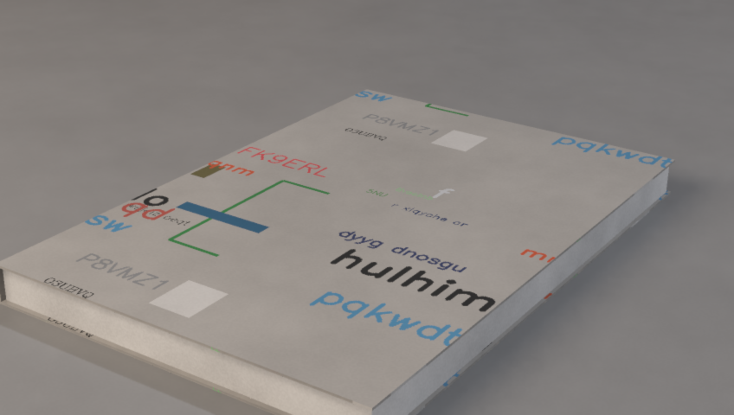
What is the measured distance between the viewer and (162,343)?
41.1 centimetres

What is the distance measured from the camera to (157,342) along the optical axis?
0.412 m

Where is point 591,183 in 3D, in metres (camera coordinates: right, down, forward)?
(0.093, -0.010, 0.518)

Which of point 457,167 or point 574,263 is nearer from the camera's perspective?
point 574,263

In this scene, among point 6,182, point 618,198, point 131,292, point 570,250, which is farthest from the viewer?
point 6,182

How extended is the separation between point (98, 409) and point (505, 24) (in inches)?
18.62

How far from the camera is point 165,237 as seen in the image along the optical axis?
46.7 cm

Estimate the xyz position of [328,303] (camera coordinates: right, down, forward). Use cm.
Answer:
(-1.3, 3.2, 42.1)

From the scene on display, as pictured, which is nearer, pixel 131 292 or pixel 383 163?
pixel 131 292

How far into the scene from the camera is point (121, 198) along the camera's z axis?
53.8cm

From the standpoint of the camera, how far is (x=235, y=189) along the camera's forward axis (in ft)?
1.667

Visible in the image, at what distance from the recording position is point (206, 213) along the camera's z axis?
19.14 inches

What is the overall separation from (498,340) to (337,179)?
0.396ft

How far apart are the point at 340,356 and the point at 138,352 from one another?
7.4 centimetres

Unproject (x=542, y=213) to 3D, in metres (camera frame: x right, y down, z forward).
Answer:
(0.068, 0.003, 0.490)

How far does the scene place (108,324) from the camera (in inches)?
16.67

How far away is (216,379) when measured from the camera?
401 millimetres

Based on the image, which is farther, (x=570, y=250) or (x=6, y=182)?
(x=6, y=182)

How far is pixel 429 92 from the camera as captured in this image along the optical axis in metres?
0.670

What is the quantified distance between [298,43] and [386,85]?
9.2cm

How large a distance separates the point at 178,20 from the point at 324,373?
458 mm

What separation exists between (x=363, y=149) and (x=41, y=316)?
170 millimetres

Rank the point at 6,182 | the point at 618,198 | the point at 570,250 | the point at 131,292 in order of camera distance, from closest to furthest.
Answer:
the point at 131,292, the point at 570,250, the point at 618,198, the point at 6,182
